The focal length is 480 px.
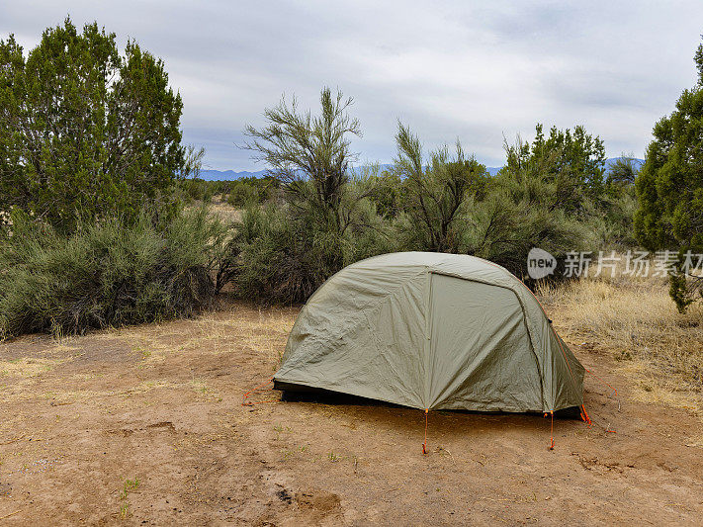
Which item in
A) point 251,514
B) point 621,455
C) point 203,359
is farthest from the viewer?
point 203,359

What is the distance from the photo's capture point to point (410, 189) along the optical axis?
1222 cm

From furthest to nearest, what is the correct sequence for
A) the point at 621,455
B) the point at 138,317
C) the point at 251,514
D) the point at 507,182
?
the point at 507,182 → the point at 138,317 → the point at 621,455 → the point at 251,514

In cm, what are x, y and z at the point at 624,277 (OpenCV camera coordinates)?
(788, 40, 1400)

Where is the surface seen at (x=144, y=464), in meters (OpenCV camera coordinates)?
(-1.71, 1.67, 4.02)

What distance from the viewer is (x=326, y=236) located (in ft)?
37.2

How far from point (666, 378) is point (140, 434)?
6.57 metres

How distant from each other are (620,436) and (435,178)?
8.26 meters

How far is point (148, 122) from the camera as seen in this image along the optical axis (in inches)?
439

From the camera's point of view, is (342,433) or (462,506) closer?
(462,506)

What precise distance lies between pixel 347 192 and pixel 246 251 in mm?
2833

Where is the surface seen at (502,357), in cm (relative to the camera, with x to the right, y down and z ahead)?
(158, 98, 505)

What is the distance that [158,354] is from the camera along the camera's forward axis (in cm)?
745

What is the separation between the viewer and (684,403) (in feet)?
18.8

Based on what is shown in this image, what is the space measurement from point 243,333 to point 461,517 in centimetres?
609

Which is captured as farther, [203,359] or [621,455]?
[203,359]

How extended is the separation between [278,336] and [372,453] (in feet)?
14.9

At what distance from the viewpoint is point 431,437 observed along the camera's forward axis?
4782 mm

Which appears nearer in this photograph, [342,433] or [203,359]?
[342,433]

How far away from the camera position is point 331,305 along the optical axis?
5.88 m

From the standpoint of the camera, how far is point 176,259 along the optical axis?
406 inches

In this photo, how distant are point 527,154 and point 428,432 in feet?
47.0

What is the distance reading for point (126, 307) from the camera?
944 cm
